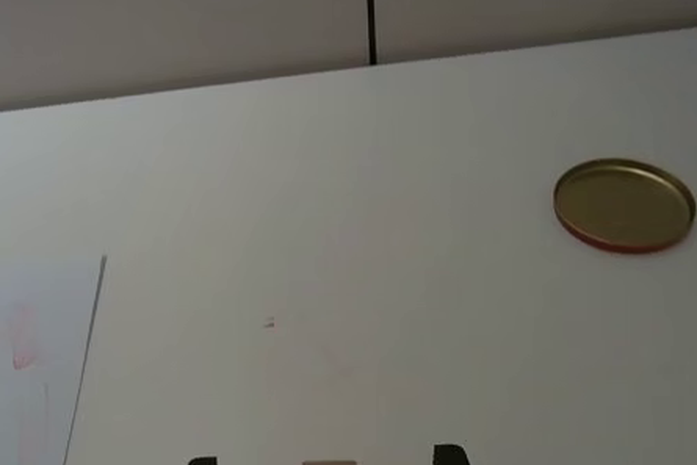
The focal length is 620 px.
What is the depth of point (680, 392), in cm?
24.8
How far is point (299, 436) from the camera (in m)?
0.258
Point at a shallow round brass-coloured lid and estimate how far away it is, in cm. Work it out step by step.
Location: (624, 205)
Edges: (553, 205), (694, 205)
Size in pixels = 694 - 553 = 141 px
Physical size ~ 6.6 cm
Depth = focal length * physical size / size in pixels = 620 * 6.6 / 141 = 29.0 cm
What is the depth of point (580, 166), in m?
0.315
